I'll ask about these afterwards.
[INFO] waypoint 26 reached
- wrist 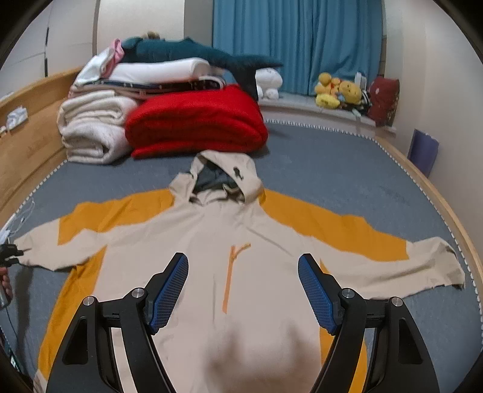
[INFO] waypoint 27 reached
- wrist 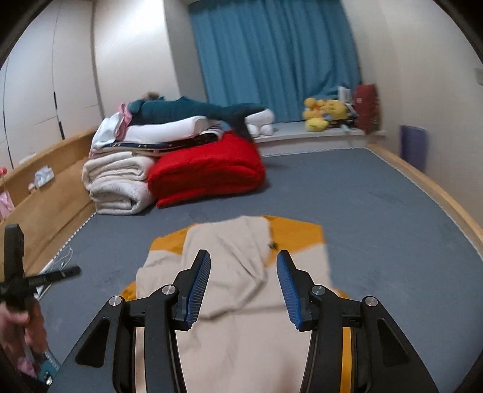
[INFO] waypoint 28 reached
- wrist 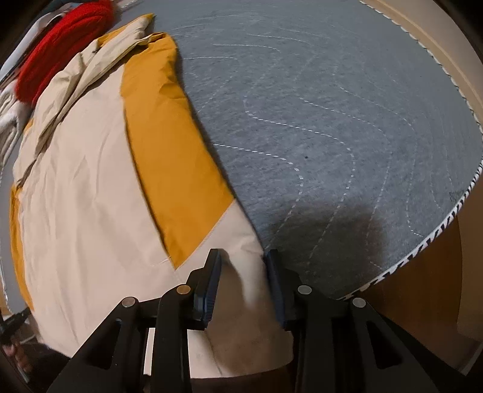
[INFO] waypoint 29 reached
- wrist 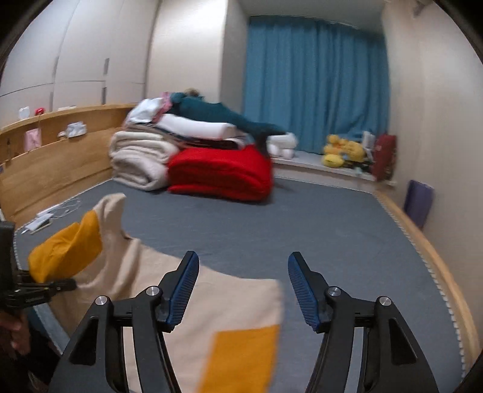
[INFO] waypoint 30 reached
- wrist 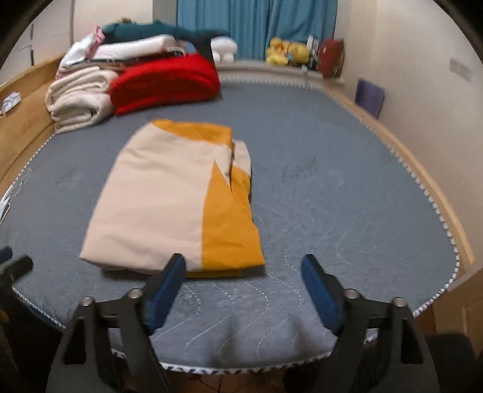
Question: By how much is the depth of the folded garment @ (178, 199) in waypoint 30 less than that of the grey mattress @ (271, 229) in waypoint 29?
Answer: 46.6 cm.

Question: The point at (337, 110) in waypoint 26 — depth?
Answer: Approximately 96.9 cm.

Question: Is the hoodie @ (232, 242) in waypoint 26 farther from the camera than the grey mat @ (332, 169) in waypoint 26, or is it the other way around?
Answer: The grey mat.

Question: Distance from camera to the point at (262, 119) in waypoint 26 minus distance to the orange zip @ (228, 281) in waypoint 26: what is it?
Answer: Approximately 36.8 cm.

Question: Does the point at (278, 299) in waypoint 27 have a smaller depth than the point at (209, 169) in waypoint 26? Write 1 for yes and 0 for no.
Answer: 1

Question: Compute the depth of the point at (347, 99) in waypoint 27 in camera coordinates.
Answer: Approximately 129.0 cm.

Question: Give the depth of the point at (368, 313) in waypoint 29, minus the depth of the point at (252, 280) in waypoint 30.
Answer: -20.8 cm.

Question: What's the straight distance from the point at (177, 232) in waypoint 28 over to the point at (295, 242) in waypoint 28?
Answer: Approximately 8.9 cm.

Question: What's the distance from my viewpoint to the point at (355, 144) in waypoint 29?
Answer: Approximately 119.4 cm.

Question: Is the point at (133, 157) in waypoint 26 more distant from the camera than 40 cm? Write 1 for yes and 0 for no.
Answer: 1

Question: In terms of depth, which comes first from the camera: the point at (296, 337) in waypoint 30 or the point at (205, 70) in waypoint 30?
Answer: The point at (296, 337) in waypoint 30.

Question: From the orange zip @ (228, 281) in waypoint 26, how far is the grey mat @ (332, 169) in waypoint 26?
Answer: Approximately 56.6 cm.

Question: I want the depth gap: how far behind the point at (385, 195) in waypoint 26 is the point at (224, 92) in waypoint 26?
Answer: Approximately 10.1 cm.

